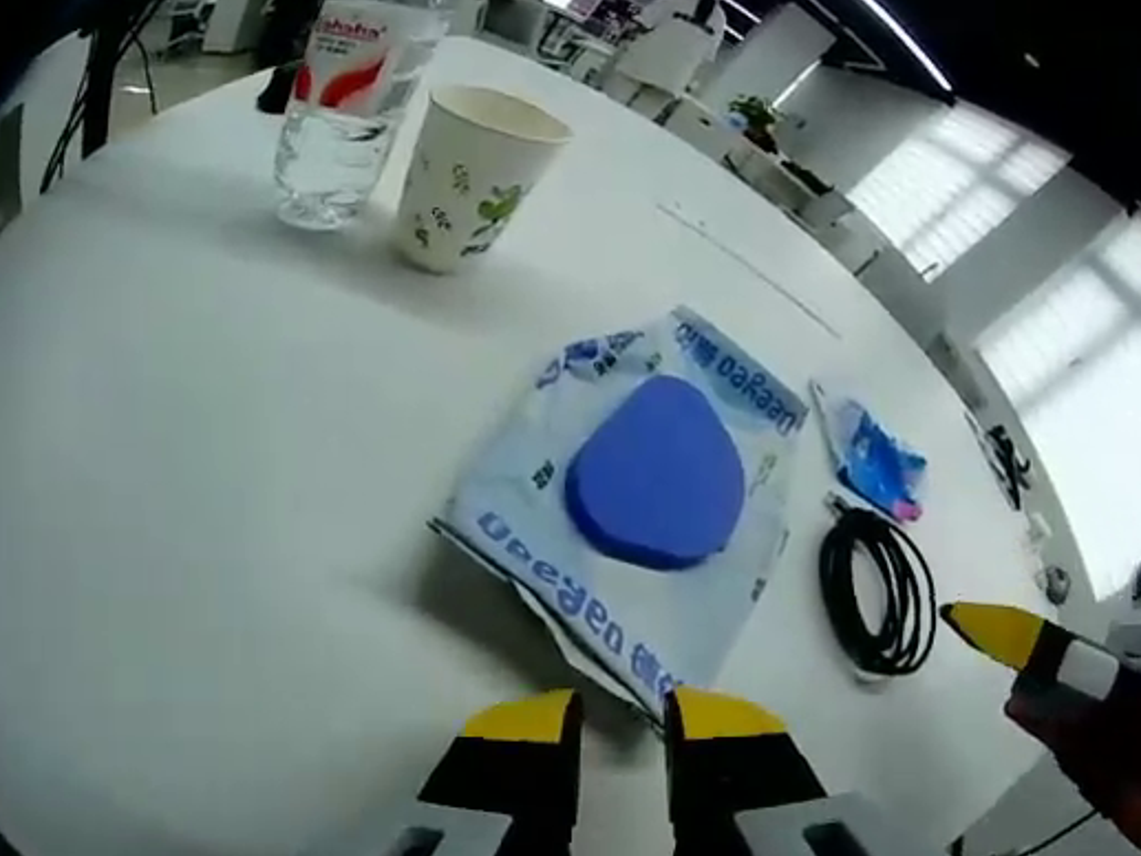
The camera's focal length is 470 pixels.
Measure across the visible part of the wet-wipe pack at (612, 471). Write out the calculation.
Physical span: about 12.7 cm
Edges: (519, 402), (765, 586)
Apparent span = sqrt((765 - 519)^2 + (586 - 402)^2) = 307 px
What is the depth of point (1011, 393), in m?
2.00
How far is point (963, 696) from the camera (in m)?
0.30
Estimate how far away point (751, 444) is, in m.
0.25
